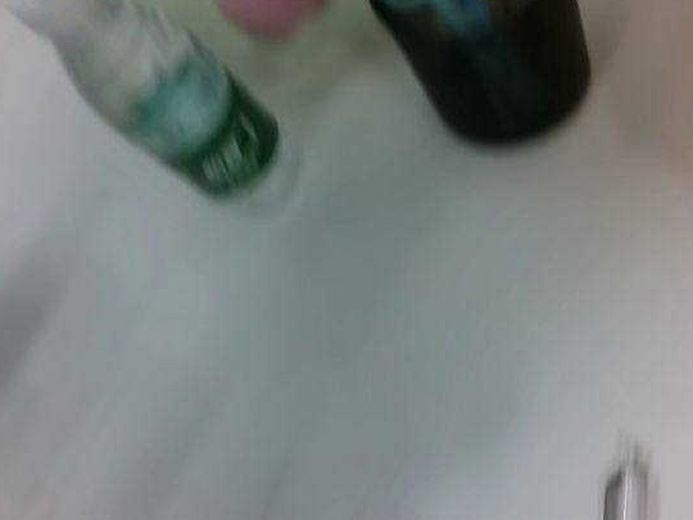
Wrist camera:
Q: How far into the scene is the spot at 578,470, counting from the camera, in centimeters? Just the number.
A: 33.1
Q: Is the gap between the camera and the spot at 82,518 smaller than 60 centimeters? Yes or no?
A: Yes
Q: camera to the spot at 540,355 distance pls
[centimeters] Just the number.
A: 35.5
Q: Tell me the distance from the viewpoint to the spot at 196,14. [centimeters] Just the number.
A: 49.3
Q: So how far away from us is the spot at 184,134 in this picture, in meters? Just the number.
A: 0.365
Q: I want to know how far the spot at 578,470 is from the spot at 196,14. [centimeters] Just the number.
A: 35.0
